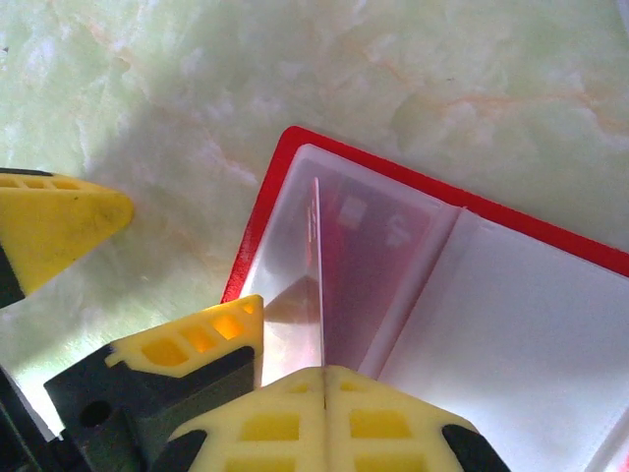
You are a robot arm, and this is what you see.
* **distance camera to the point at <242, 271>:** 6.6 in
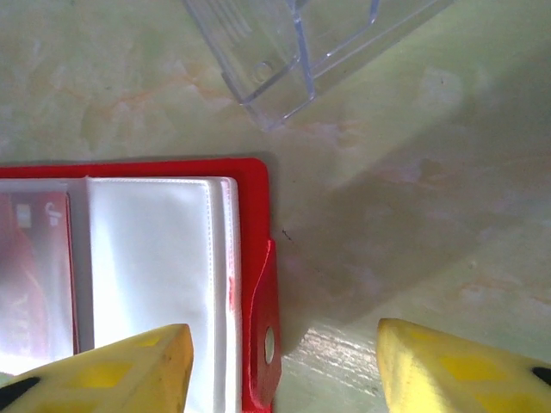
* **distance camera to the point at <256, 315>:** 4.2 in
